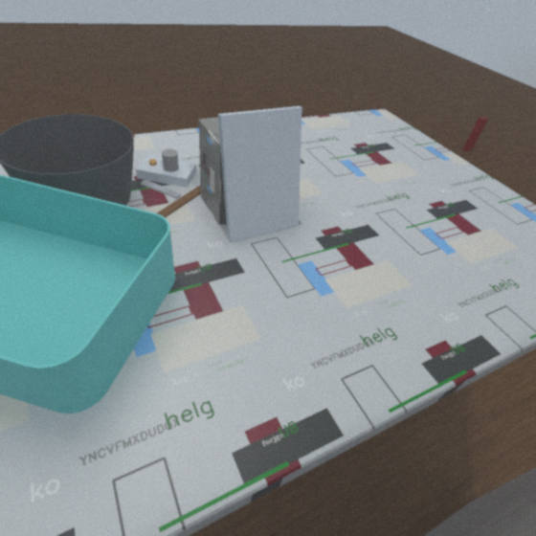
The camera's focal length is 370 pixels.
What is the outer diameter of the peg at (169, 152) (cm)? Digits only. 2.5
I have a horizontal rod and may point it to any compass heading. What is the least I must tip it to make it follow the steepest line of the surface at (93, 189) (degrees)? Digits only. 79
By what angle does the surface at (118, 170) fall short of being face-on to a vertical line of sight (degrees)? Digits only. 80
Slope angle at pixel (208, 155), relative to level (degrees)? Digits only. 90
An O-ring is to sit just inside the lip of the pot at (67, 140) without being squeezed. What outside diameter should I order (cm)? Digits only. 16.2
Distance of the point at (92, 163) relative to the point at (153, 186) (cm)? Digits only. 10.4
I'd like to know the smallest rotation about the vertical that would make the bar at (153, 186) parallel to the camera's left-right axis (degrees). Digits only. 27
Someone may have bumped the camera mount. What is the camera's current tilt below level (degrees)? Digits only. 44
